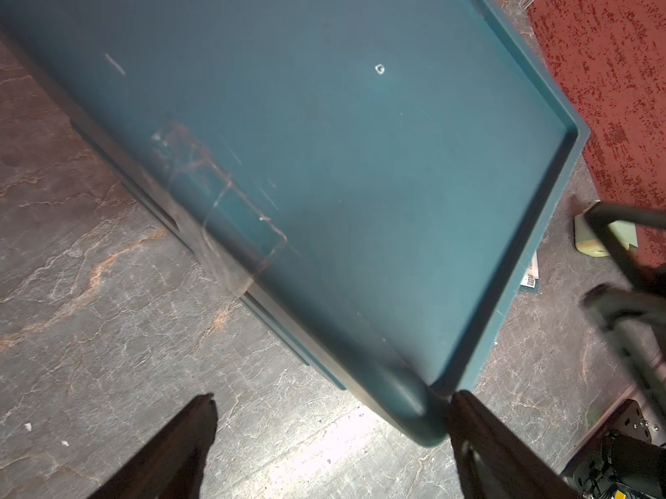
* **larger camera distance the spot at pixel (404, 273) or the spot at pixel (612, 334):** The spot at pixel (612, 334)
* **shallower of the spot at pixel (497, 180) and the spot at pixel (554, 59):** The spot at pixel (497, 180)
* **camera depth of the spot at pixel (319, 36):** 110 millimeters
